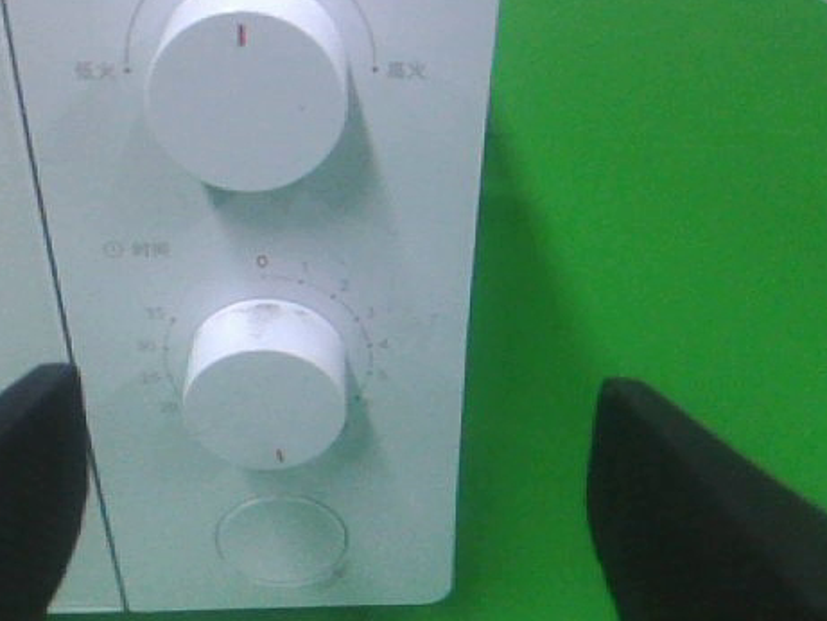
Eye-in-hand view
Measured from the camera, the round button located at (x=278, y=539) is 23.4 cm away.
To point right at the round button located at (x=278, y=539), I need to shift 1.6 cm to the left and 9.3 cm down.
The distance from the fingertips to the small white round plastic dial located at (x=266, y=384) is 7.3 cm.
